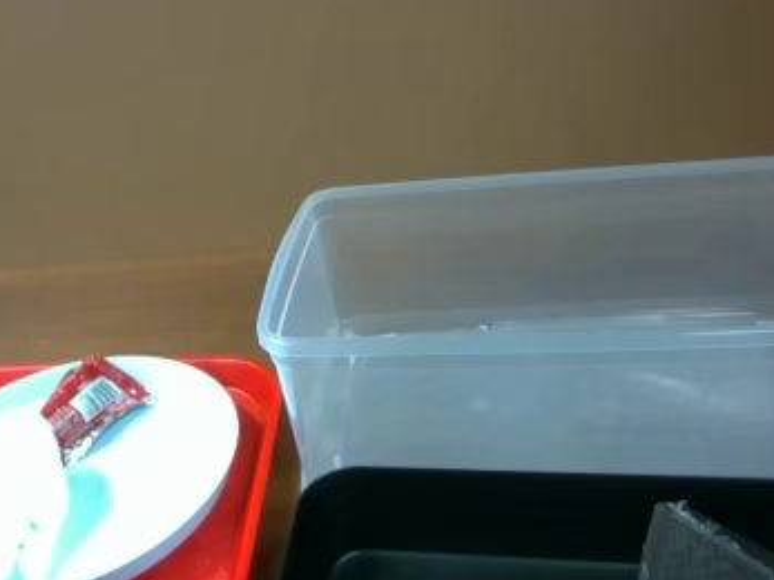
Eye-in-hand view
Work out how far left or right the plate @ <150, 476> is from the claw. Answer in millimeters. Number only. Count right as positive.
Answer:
-77
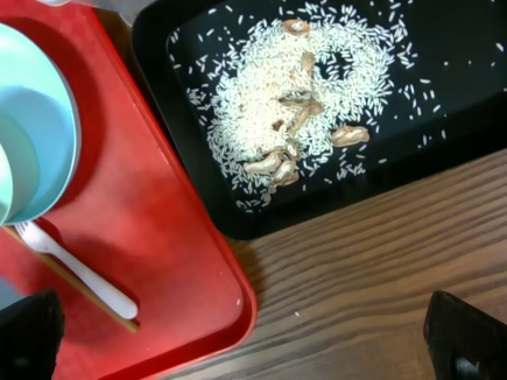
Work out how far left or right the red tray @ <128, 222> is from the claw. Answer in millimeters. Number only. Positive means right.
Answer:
-108
